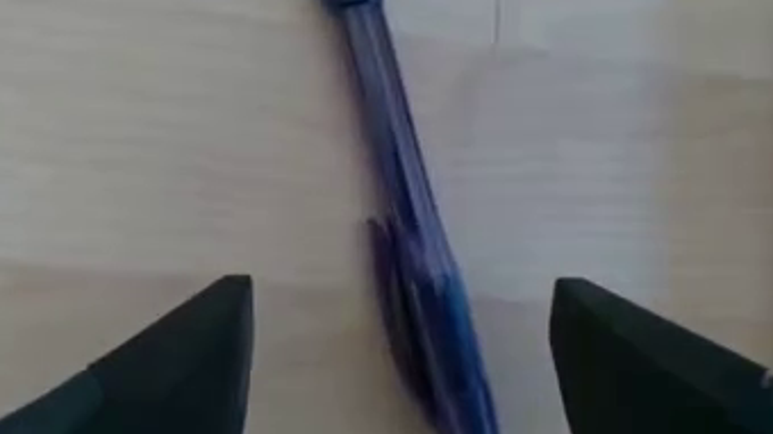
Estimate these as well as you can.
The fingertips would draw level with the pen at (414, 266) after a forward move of 2.2 centimeters.
